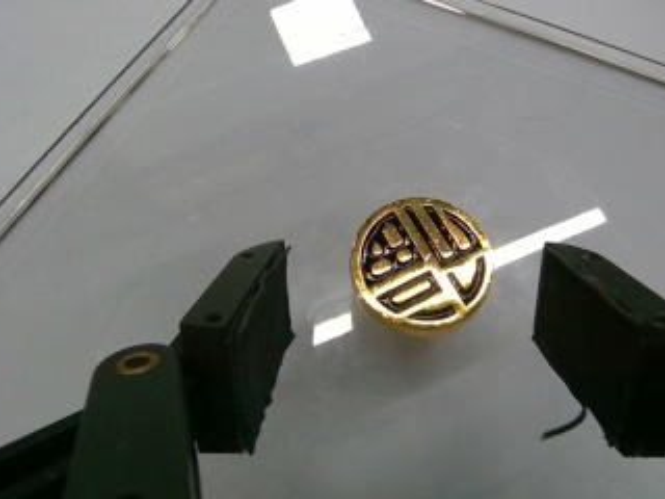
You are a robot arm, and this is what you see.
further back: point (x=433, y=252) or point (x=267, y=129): point (x=267, y=129)
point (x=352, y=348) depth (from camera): 13.3 cm
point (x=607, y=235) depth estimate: 14.0 cm
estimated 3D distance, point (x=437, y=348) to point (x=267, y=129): 9.7 cm
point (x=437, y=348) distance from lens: 13.1 cm
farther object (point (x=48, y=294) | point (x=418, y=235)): point (x=48, y=294)
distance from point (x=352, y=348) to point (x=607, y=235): 9.1 cm
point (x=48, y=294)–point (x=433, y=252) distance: 11.9 cm
